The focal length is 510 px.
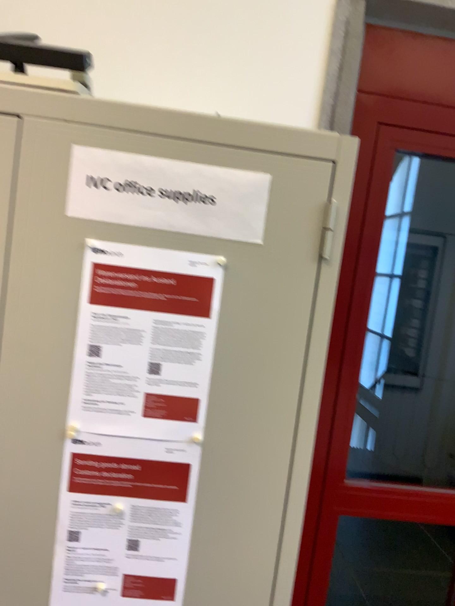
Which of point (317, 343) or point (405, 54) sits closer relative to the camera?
point (317, 343)

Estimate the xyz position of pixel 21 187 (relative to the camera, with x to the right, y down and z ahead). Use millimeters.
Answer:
(-305, -163, 752)

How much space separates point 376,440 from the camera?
15.3ft

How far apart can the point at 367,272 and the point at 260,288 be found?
74 cm

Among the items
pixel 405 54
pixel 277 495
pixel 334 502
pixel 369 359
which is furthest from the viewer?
pixel 369 359

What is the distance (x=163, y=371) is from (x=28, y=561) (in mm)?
369

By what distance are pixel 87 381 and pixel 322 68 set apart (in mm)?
985

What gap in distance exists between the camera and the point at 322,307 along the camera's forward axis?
795mm

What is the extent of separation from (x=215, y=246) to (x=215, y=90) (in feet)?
2.19

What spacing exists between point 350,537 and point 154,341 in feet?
10.1

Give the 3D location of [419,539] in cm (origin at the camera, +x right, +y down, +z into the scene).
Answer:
(127, 161, 334)

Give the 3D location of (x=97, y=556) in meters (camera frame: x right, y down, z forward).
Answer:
(-0.21, 0.41, 0.81)

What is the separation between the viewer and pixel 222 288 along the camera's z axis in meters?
0.78

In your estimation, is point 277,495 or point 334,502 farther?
point 334,502

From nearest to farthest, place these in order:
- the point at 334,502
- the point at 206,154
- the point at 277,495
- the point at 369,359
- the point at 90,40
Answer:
the point at 206,154 < the point at 277,495 < the point at 90,40 < the point at 334,502 < the point at 369,359

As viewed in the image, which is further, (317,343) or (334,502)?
(334,502)

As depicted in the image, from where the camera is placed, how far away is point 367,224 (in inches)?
54.9

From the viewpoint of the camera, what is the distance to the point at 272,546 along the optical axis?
2.70 feet

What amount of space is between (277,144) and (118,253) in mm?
291

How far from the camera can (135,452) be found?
2.60ft

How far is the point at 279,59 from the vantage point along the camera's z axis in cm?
128

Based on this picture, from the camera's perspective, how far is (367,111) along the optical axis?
1.37 m

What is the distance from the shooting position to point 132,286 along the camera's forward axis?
30.2 inches
